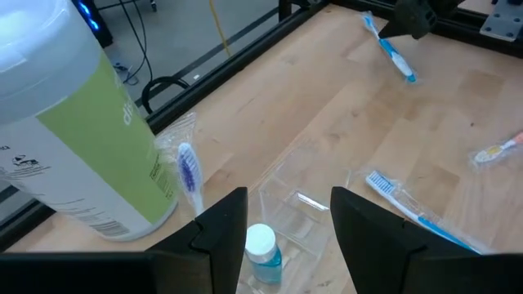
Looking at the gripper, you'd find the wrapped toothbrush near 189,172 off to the left in this shot.
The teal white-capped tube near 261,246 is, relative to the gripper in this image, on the left.
